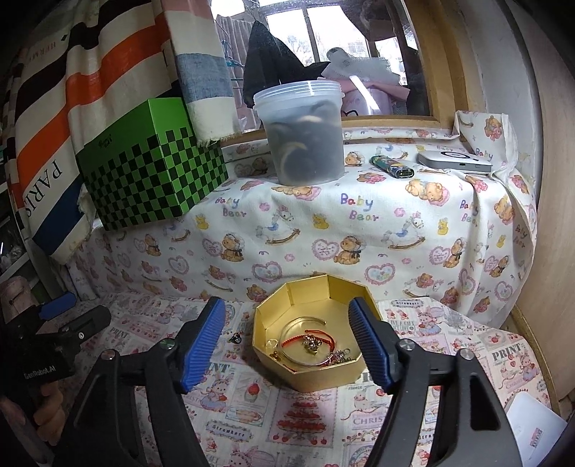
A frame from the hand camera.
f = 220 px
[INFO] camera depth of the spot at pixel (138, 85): 225 mm.
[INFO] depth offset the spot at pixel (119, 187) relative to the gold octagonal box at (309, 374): 58 mm.
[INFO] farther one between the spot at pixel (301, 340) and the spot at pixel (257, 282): The spot at pixel (257, 282).
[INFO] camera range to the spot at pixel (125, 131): 165 mm.
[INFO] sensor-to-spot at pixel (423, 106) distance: 277 mm.
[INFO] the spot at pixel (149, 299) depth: 317 mm.
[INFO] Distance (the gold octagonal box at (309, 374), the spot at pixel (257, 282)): 142 mm.
